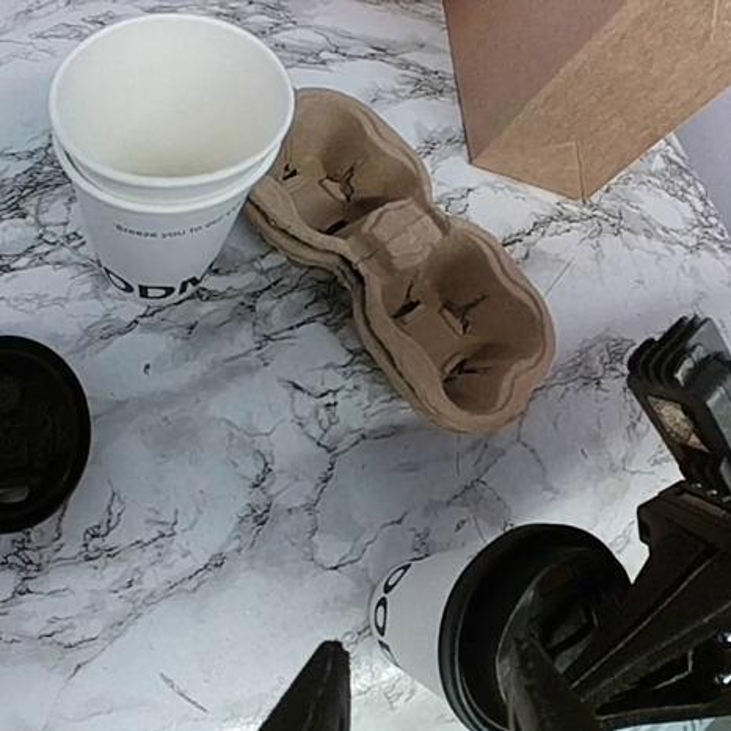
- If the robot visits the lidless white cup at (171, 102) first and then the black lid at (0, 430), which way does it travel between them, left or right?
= left
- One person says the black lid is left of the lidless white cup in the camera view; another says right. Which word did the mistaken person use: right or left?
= right
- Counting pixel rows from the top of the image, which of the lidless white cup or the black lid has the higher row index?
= the black lid
